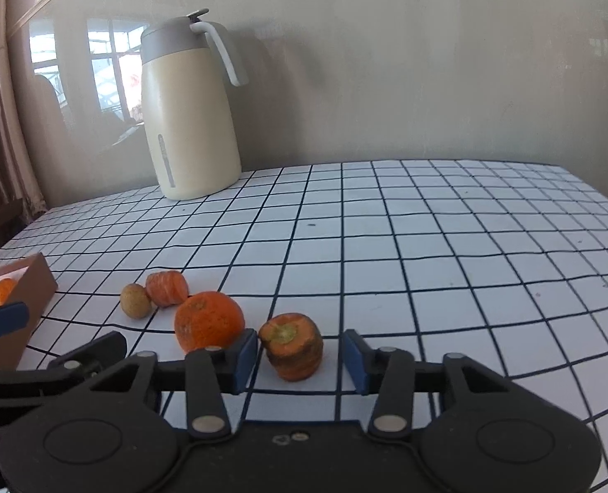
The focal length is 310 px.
Can you tell me whether pixel (47, 198) or pixel (263, 257) is closer to the camera? Tell me briefly. Answer: Pixel (263, 257).
Compare the depth of pixel (330, 350) and pixel (425, 162). Which is farther? Tell me briefly. Answer: Pixel (425, 162) is farther.
Range to pixel (436, 487)? Roughly is fine. Tell me briefly. Answer: It's 4 cm away.
Guess how far pixel (156, 125) is from the lens. Roughly is fine. Tell me briefly. Answer: It's about 38 cm away.
Where along the depth axis is pixel (538, 166), counting from the camera? Roughly is fine. Tell me briefly. Answer: Roughly 42 cm from the viewpoint.
